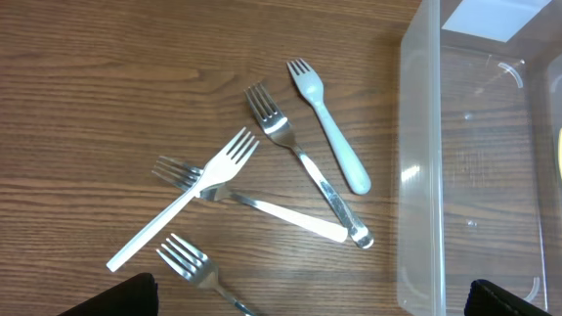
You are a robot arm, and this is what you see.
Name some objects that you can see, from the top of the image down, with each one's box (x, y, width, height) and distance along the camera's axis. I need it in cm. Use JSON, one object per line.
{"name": "white plastic fork", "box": [287, 59, 84, 136], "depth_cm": 32.6}
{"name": "silver metal fork", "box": [244, 83, 129, 165], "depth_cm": 31.5}
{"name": "white plastic fork", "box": [107, 127, 152, 145], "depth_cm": 30.3}
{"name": "silver metal fork", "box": [152, 156, 195, 87], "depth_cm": 29.6}

